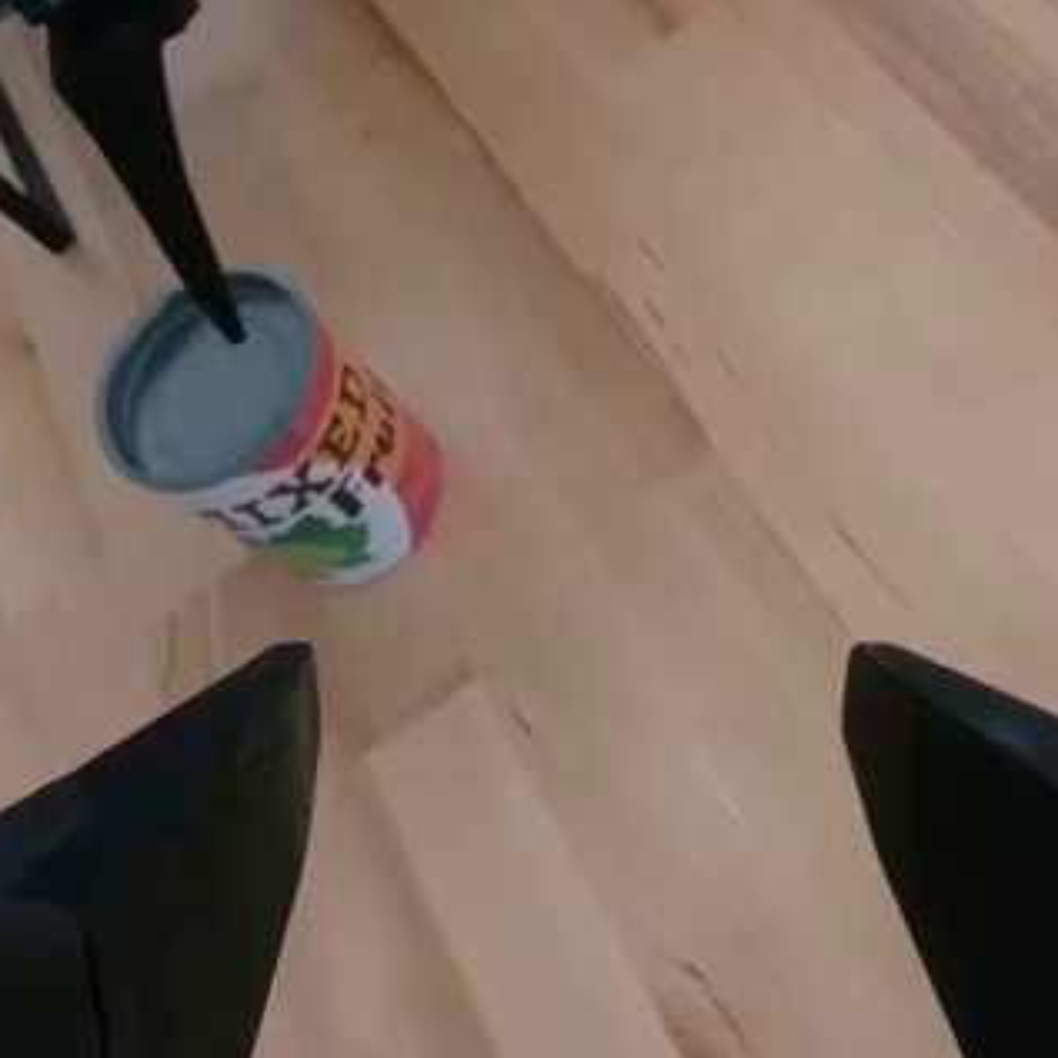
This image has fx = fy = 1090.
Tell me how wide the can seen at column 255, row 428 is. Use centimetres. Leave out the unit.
5.5
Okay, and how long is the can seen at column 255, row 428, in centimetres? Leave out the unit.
9.9
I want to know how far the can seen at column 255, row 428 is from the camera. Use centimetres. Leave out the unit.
26.6
